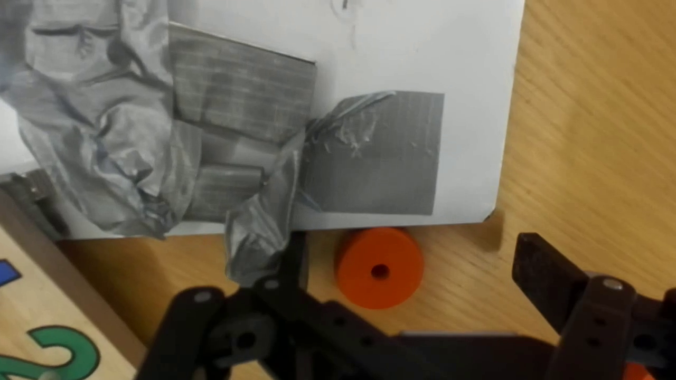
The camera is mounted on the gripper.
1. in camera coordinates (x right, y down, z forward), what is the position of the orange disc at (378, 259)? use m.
0.015, 0.026, 0.150
